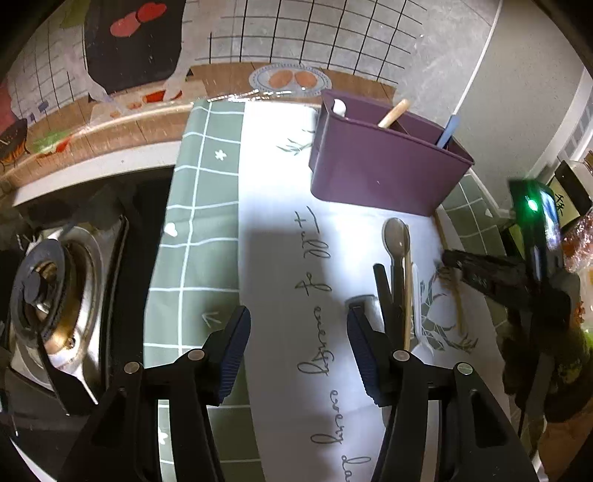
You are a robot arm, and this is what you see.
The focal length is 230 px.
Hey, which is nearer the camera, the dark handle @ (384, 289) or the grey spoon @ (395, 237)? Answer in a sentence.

Weighing the dark handle @ (384, 289) against the grey spoon @ (395, 237) for camera distance, the nearer is the dark handle.

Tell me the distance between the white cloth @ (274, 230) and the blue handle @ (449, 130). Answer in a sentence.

Between the white cloth @ (274, 230) and the blue handle @ (449, 130), the distance is 270 millimetres.

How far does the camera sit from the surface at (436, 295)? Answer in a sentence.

The camera is separated from the surface at (436, 295) by 214 millimetres.

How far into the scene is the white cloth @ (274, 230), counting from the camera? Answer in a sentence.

From the look of it, the white cloth @ (274, 230) is 220 millimetres from the camera.

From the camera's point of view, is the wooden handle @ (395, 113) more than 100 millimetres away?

Yes

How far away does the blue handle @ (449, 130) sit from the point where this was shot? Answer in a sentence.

The blue handle @ (449, 130) appears at a camera distance of 227 millimetres.

